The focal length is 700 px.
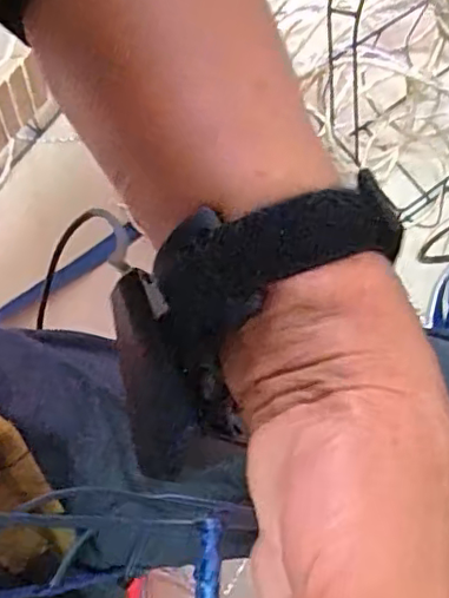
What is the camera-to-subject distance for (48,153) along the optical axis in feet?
3.085

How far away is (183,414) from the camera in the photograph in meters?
0.241

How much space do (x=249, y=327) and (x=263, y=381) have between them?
0.049 ft

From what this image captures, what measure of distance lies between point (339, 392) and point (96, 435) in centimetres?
22.2

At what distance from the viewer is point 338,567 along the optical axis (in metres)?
0.132

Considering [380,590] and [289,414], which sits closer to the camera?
[380,590]

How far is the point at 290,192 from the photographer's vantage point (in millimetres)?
190

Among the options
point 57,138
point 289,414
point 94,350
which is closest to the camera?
point 289,414

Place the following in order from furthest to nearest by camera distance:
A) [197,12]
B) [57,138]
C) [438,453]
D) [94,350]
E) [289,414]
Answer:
[57,138] → [94,350] → [197,12] → [289,414] → [438,453]

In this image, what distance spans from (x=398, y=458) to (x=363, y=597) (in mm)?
32

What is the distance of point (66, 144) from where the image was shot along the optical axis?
933 mm

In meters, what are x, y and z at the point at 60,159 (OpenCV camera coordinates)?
(-0.212, -0.181, 0.939)

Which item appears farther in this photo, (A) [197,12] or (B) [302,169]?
(A) [197,12]

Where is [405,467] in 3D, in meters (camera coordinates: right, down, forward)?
(0.039, 0.036, 0.147)

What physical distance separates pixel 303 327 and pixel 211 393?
64 millimetres

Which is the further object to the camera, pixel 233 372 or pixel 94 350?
pixel 94 350

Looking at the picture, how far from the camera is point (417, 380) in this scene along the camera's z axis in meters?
0.166

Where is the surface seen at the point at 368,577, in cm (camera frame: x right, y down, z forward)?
(2.7, 5.3, 12.9)

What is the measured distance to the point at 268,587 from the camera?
18.8cm

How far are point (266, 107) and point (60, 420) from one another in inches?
8.92

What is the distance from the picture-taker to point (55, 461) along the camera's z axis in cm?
36.0

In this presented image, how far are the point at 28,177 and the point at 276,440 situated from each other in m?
0.836

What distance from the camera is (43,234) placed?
0.939 metres
